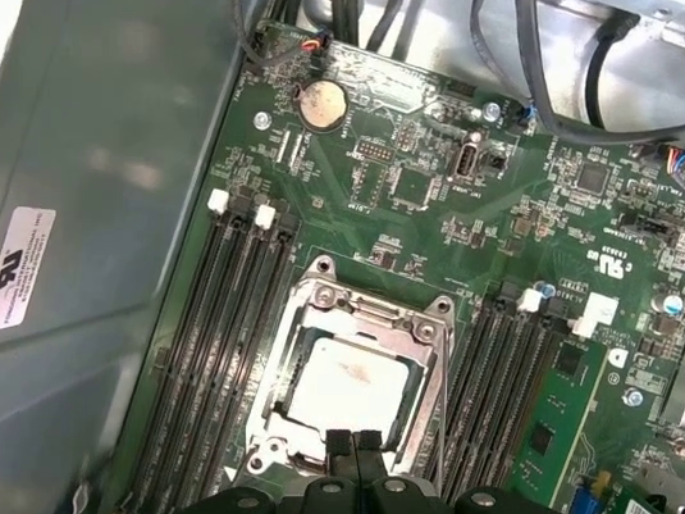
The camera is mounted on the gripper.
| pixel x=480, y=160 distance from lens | 22.3cm |
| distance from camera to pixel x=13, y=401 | 13.3cm |
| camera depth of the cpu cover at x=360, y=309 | 22.0cm |
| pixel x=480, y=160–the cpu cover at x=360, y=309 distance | 8.3cm |
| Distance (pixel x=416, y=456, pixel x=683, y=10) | 18.9cm |
